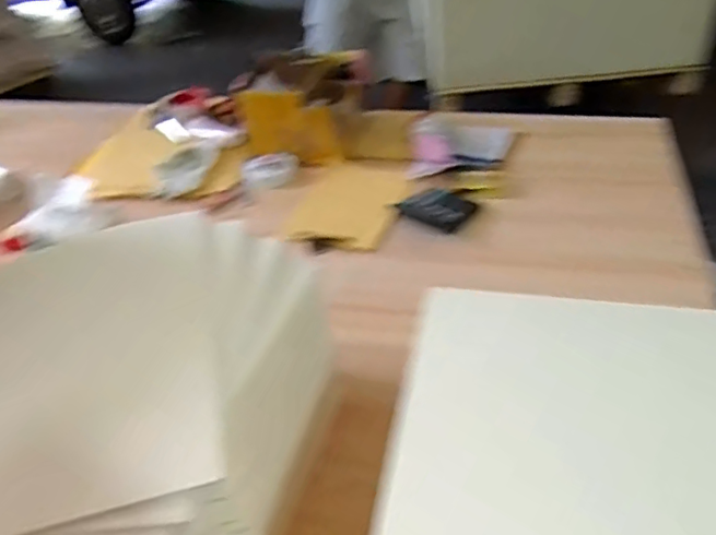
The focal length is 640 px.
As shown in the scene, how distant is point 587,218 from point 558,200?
7.8 cm

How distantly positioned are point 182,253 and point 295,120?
30.84 inches

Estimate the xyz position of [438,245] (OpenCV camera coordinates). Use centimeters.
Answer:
(13.7, -3.8, 108.9)

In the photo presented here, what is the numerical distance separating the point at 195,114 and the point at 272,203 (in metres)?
0.459

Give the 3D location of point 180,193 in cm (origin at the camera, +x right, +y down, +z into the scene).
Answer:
(-35.1, -14.6, 126.6)

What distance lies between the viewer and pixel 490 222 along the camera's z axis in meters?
1.135

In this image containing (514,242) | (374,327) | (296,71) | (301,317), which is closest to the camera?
(301,317)

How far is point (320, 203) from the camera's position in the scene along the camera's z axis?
3.996ft

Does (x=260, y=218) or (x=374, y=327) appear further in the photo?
(x=260, y=218)

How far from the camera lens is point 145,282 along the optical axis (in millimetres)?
646

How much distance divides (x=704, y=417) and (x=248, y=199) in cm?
92.5

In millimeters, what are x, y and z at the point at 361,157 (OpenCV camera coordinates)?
(7, -234, 1362)

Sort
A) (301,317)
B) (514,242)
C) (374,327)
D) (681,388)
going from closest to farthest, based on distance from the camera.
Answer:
1. (681,388)
2. (301,317)
3. (374,327)
4. (514,242)

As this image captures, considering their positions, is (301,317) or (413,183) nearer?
(301,317)

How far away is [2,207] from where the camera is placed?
1.241 meters

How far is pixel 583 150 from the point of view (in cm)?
134.1

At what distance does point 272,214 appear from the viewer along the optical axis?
1.200 m

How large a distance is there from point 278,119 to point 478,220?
53.0 cm

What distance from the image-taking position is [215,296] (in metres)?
0.647

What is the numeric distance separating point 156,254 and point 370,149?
30.67 inches

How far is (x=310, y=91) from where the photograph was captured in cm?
142.0

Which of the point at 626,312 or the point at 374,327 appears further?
the point at 374,327

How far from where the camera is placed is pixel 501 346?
21.69 inches
